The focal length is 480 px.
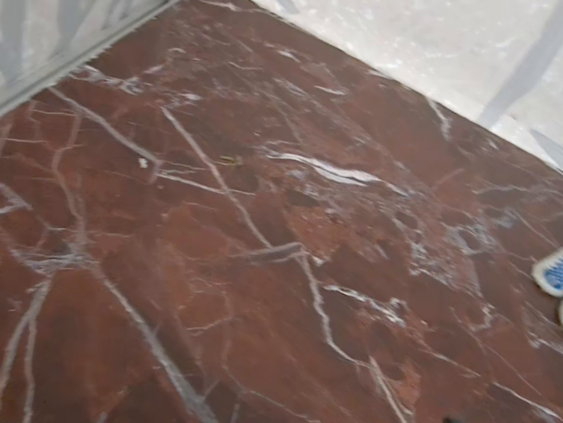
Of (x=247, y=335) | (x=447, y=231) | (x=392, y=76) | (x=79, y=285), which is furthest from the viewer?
(x=392, y=76)

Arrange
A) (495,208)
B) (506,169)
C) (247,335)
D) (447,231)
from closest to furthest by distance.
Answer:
1. (247,335)
2. (447,231)
3. (495,208)
4. (506,169)

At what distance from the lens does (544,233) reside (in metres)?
0.458

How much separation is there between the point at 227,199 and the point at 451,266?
0.175 m

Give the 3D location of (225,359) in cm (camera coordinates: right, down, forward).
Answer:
(-3.3, 7.6, 27.0)

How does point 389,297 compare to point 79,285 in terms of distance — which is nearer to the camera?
point 79,285

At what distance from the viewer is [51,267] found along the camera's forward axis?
0.850 ft

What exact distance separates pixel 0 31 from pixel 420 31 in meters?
0.428

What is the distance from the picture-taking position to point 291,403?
10.66 inches

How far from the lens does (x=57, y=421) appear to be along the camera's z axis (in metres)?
0.218

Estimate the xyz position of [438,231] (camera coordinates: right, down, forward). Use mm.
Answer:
(121, 13, 408)

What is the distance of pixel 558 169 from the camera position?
54.2 cm

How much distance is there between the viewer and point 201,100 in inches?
15.65

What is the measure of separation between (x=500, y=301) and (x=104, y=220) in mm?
290

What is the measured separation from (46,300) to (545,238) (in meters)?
0.408

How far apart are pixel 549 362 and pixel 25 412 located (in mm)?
333

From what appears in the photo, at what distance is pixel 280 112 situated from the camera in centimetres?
42.8

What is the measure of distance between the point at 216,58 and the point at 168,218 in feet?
0.632

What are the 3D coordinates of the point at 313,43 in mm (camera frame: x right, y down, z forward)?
(33, -173, 527)

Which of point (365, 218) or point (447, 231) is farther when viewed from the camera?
point (447, 231)

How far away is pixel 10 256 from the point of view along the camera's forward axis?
0.827ft

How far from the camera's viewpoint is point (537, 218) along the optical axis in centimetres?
47.0

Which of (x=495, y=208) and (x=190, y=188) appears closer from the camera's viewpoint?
(x=190, y=188)
